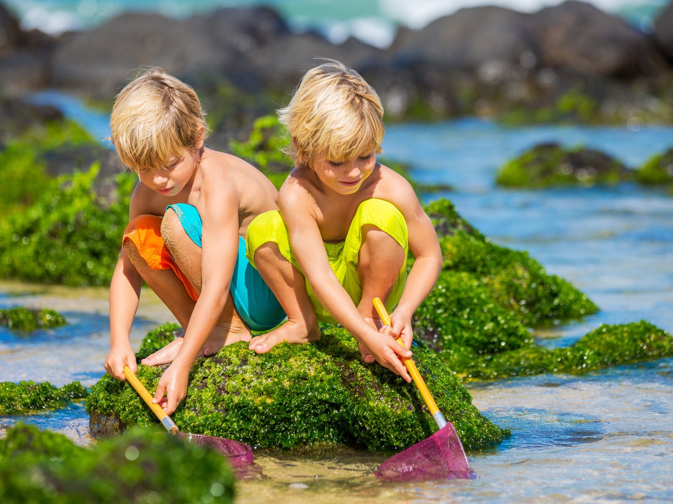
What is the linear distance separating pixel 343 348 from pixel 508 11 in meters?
24.0

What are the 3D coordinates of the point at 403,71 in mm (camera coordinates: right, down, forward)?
(1712, -4651, 22647)

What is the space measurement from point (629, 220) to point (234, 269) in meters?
7.00

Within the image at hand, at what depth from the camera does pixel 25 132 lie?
14.5 metres

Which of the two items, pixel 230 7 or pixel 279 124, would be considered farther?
pixel 230 7

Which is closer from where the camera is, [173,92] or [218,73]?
[173,92]

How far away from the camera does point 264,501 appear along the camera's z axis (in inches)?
122

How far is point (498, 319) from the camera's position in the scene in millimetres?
5293

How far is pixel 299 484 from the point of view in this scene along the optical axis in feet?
10.8

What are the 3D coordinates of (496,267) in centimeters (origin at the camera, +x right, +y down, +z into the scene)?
(110, 10, 607)

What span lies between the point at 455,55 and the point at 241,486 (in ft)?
74.4

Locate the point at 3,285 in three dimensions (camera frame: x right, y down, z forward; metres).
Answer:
(-2.66, 0.27, 7.08)

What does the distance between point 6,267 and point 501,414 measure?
4749mm

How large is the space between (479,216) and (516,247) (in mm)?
1877

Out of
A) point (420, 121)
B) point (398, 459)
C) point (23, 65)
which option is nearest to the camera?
point (398, 459)

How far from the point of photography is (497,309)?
539cm

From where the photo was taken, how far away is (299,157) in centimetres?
366

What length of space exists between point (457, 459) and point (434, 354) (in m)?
0.74

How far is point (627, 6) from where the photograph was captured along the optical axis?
43.0m

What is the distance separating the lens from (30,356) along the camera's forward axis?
5.17m

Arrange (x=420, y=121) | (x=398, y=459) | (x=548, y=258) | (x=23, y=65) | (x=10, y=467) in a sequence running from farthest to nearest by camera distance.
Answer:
(x=23, y=65)
(x=420, y=121)
(x=548, y=258)
(x=398, y=459)
(x=10, y=467)

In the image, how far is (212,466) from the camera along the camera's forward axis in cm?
221

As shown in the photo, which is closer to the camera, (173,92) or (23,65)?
(173,92)
